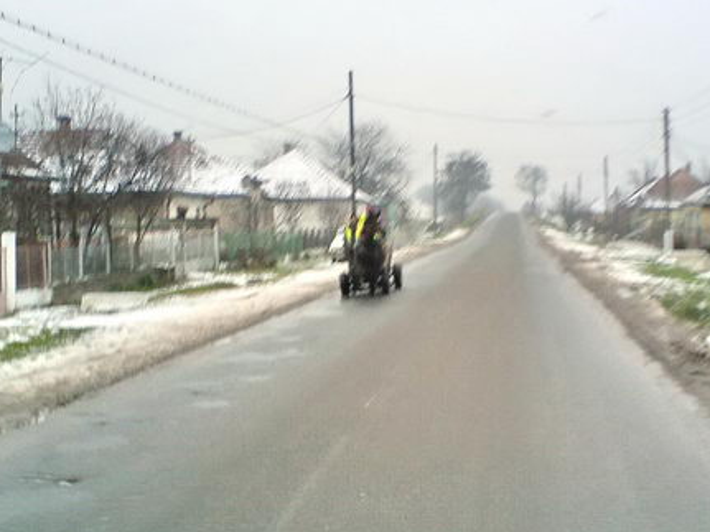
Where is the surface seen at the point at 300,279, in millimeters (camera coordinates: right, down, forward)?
(-1688, 413, 36276)

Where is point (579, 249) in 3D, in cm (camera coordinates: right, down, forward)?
(1122, -83, 5778)

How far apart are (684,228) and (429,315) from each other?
55.6m

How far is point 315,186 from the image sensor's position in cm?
7808

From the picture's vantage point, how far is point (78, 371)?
45.5 feet

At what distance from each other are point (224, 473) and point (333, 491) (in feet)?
3.28

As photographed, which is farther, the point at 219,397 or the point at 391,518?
the point at 219,397

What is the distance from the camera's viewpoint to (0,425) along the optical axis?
10.3 metres

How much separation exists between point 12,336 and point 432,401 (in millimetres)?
9241

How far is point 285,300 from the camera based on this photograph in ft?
85.6

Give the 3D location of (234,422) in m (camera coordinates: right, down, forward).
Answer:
(-1.05, 1.37, 10.15)

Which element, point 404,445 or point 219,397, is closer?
point 404,445

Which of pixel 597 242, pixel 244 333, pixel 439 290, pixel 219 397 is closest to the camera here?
pixel 219 397

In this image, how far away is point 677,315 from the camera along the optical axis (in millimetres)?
20473

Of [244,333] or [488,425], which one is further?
[244,333]

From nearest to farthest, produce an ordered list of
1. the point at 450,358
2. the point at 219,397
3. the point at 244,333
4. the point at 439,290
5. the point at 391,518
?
the point at 391,518
the point at 219,397
the point at 450,358
the point at 244,333
the point at 439,290

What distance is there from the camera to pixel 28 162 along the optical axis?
31.5 metres

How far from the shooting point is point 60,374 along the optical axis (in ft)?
44.6

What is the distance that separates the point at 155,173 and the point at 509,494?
2715 centimetres

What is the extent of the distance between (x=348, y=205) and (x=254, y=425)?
6751 cm

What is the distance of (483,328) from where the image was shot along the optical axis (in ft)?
59.2

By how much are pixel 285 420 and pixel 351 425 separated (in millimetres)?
670

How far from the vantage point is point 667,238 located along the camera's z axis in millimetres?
53446
